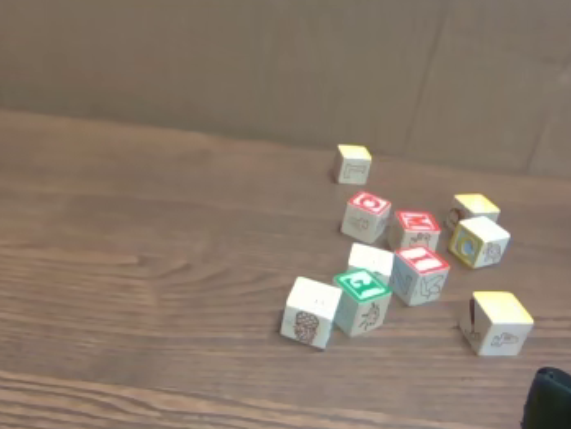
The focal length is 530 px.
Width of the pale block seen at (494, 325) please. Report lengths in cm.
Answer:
4.5 cm
